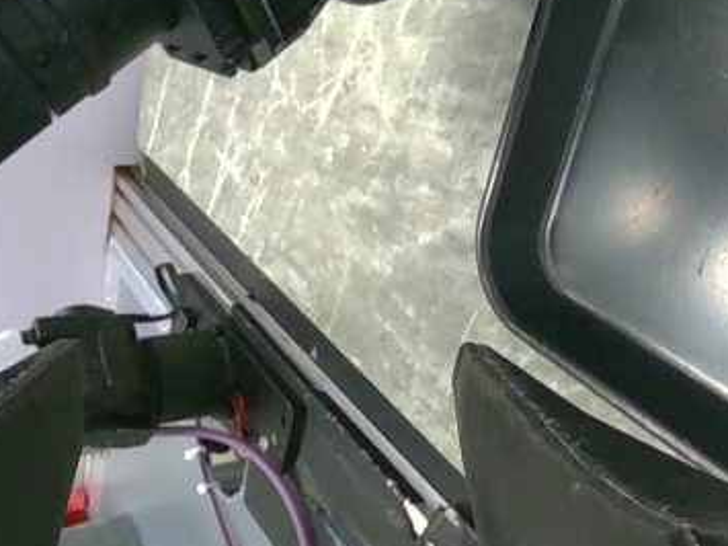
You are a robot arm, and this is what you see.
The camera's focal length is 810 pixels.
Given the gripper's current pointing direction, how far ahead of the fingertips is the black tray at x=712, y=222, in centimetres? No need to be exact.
Something like 10 centimetres.
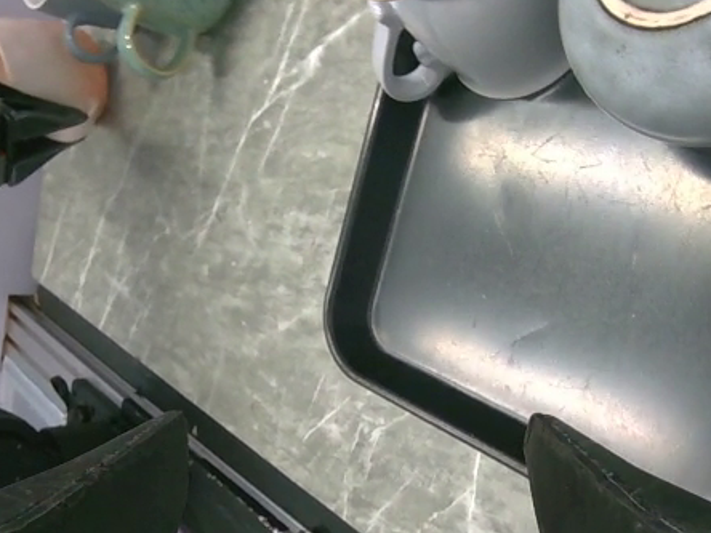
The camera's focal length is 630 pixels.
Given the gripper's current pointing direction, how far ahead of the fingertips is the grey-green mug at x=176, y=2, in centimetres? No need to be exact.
Something like 35 centimetres.
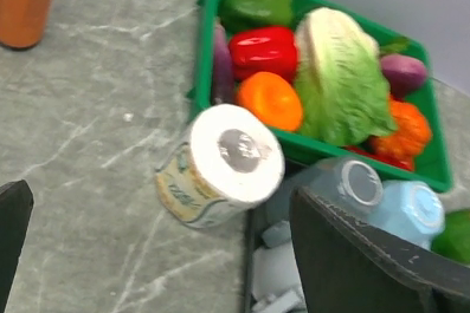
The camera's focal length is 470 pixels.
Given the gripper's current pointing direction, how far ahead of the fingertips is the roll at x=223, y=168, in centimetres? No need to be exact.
Something like 17 centimetres.
